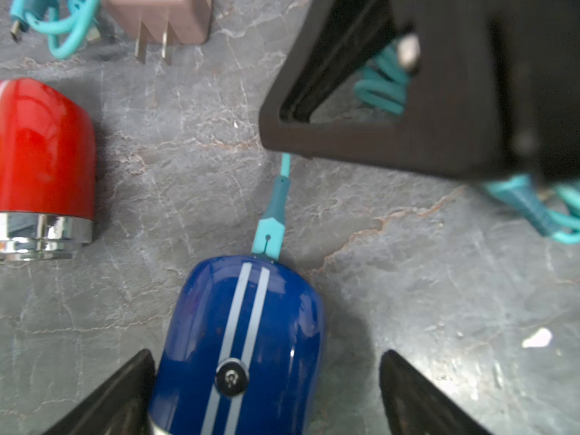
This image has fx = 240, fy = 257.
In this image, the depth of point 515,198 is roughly 0.09m.
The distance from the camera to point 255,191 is 0.11m.
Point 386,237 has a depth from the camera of 0.11m.
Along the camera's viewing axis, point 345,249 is 0.11m out.
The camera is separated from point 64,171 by 0.09m.
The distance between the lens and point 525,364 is 0.11m.
